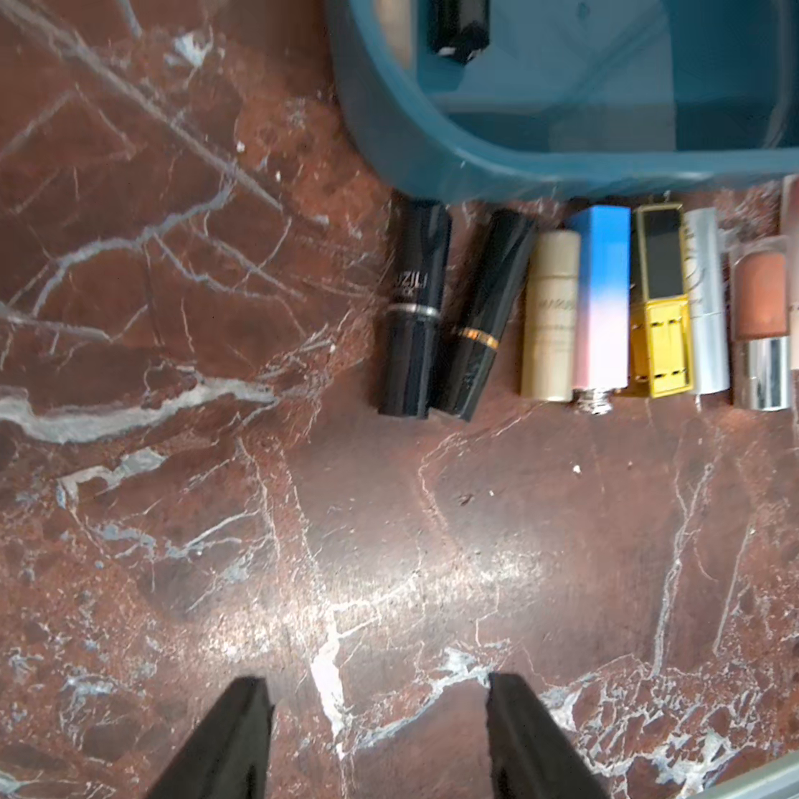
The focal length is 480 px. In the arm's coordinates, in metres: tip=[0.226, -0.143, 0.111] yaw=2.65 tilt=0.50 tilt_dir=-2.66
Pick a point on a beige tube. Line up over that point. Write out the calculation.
Beige tube: at (554, 270)
Going straight down, the gripper lands at: (303, 546)
Offset right in the image ≈ 0.099 m
Offset up in the image ≈ 0.103 m
Image right, in the arm's axes = (cos(yaw), sin(yaw)) = (cos(2.65), sin(2.65)) = (-0.882, 0.472)
Image up, in the arm's axes = (-sin(yaw), cos(yaw)) = (-0.472, -0.882)
Move = offset right · image right + offset up · image up = 0.099 · (-0.882, 0.472) + 0.103 · (-0.472, -0.882) = (-0.136, -0.044) m
Target = tip + move = (0.226, -0.143) + (-0.136, -0.044) = (0.090, -0.187) m
Distance to move = √((-0.136)² + (-0.044)²) = 0.143 m
Lined up before moving (within 0.02 m)? 0.143 ≥ 0.02, so no
